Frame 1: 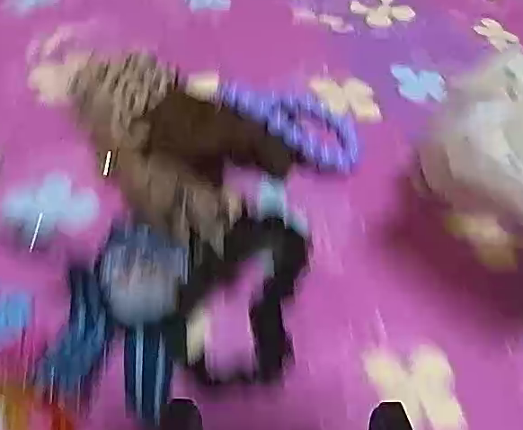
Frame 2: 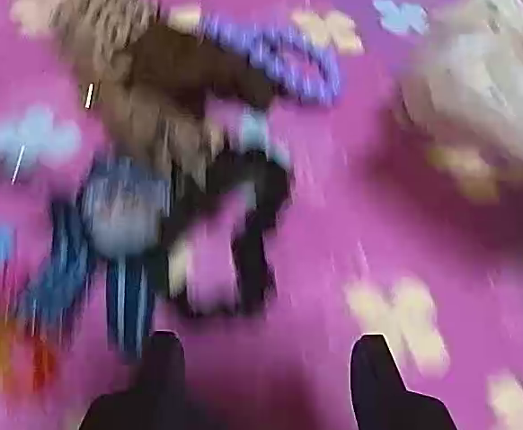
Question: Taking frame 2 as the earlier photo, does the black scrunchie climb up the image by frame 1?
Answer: no

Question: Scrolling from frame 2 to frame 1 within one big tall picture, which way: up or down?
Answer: up

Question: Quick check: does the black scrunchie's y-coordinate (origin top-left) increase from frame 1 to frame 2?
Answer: no

